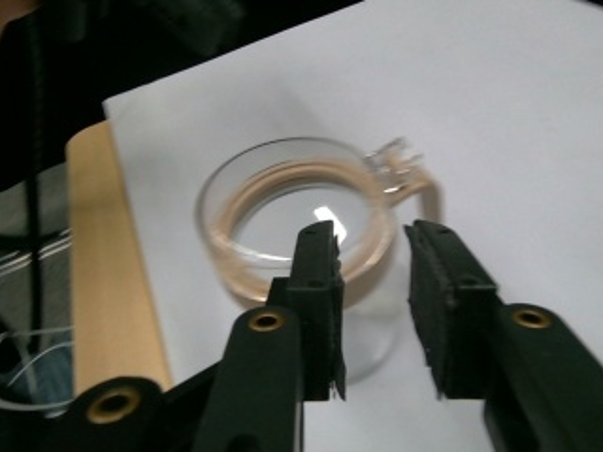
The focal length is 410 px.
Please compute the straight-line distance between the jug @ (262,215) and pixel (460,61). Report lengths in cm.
Approx. 30.8 cm.
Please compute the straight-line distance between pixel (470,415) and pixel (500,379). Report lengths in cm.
Approx. 14.7 cm.
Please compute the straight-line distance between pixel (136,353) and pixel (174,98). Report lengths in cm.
Approx. 27.9 cm.
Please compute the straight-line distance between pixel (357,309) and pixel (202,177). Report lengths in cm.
Approx. 18.3 cm.
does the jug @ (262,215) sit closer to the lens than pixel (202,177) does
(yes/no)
Yes.
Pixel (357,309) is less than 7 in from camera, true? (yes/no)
No.
